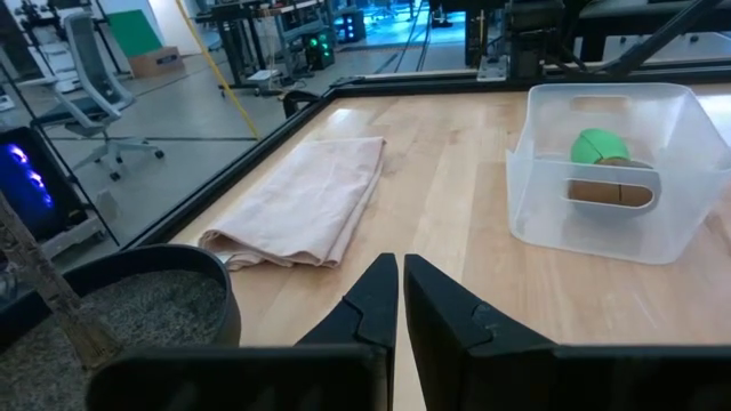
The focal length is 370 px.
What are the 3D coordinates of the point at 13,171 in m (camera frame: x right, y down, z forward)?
(-1.589, -0.166, 1.636)

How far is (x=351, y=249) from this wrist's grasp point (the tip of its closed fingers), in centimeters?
23.3

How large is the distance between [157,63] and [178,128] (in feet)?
9.574

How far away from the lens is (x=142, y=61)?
5.458 metres

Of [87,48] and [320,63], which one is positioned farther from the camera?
[320,63]

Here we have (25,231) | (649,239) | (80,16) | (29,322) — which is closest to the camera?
(25,231)

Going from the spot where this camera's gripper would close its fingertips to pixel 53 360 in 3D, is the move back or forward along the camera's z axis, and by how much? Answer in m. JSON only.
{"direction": "forward", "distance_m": 0.057}

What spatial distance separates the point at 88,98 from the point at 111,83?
20.4 centimetres

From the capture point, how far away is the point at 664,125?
1.217ft

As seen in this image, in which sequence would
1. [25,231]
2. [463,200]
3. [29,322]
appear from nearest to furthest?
1. [25,231]
2. [29,322]
3. [463,200]

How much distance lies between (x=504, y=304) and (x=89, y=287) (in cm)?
25.8

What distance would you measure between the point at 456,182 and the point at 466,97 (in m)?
0.309

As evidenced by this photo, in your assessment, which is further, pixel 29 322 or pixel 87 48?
pixel 87 48

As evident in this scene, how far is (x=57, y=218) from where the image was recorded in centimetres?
179.4

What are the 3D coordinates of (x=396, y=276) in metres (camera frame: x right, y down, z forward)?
(0.007, 0.016, 0.089)

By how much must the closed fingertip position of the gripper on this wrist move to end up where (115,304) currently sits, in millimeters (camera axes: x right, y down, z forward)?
(-141, 30, 80)

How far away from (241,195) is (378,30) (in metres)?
5.457

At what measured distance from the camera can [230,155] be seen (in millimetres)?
2761

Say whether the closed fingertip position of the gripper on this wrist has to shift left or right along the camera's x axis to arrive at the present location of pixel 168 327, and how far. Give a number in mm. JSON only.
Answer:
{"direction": "left", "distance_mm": 105}

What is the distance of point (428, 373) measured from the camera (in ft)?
0.265

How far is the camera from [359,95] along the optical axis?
75.3cm

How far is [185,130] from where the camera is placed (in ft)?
11.146

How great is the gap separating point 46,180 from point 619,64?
7.394ft

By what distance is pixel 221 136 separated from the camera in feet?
10.263

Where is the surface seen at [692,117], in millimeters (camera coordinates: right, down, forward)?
(289, -82, 326)

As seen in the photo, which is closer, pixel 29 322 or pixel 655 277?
pixel 29 322

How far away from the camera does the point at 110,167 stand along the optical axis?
112.60 inches
